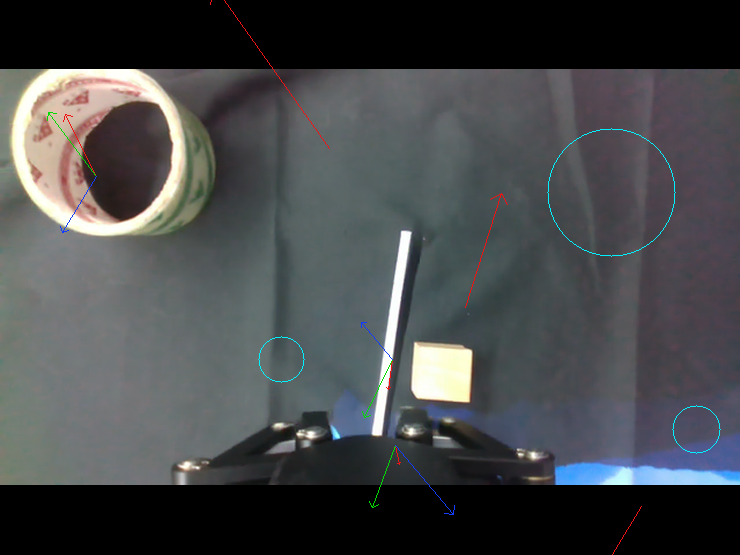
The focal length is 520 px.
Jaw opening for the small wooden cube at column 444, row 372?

1.3 inches

